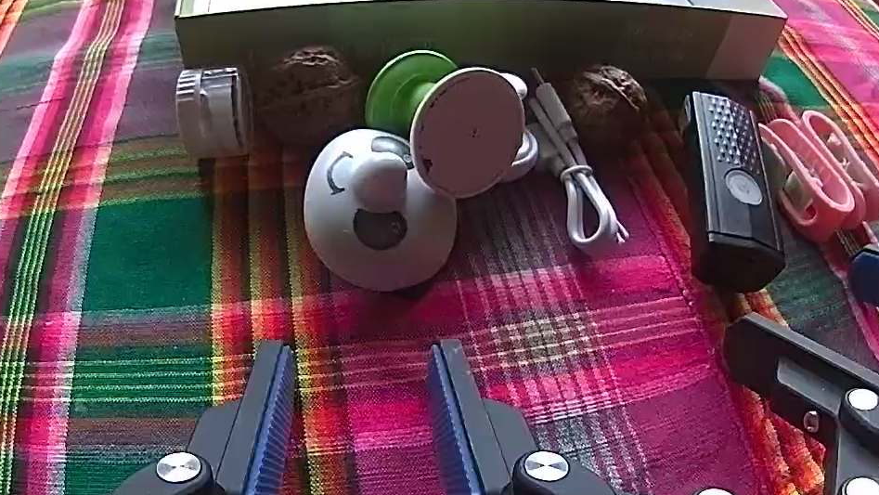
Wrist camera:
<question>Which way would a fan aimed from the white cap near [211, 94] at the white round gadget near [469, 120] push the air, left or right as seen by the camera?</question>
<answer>right</answer>
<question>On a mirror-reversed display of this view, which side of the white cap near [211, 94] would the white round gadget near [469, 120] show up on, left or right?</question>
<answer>left</answer>
